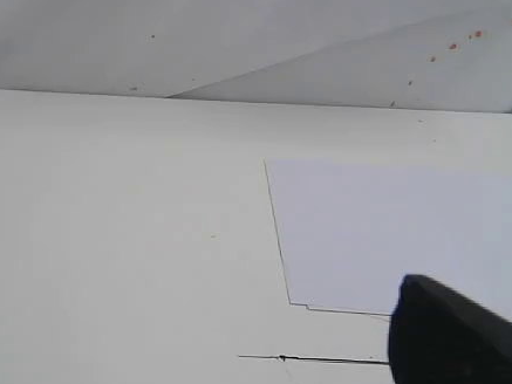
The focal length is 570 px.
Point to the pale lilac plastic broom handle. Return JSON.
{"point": null}

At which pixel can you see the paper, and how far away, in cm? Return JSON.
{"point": [417, 231], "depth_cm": 49.1}

